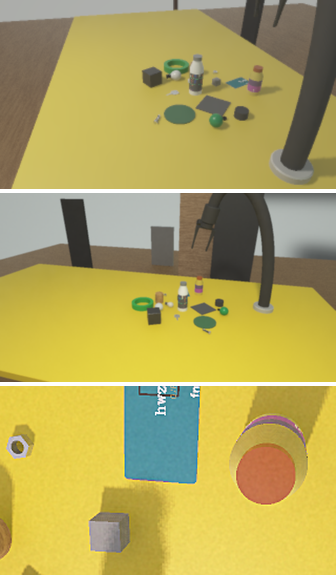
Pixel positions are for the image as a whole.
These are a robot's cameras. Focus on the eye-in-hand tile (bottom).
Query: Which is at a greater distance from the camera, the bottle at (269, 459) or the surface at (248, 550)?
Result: The surface at (248, 550).
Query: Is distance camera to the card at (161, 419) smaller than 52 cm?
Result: Yes.
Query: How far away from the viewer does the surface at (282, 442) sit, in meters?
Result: Around 0.272 m.
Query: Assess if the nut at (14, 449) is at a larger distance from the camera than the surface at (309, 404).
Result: Yes.
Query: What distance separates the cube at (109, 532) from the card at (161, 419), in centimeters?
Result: Around 8.8 cm.
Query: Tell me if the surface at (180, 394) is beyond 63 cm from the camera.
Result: No.
